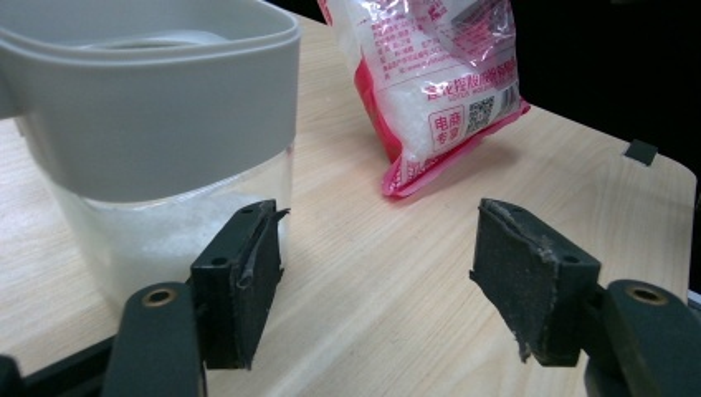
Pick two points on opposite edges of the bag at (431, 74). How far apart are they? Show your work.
Actual size ≈ 10.9 cm
Endpoints: (362, 98), (514, 46)
Size in the image = sqrt((514 - 362)^2 + (98 - 46)^2) = 161 px
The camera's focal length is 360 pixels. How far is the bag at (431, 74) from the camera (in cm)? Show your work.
Depth = focal length * actual size / size in the image = 360 * 10.9 / 161 = 24.4 cm
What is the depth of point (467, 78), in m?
0.23
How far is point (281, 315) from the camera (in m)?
0.15
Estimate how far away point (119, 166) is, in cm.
8.3
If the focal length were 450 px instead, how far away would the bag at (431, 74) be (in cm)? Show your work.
Depth = focal length * actual size / size in the image = 450 * 10.9 / 161 = 30.5 cm
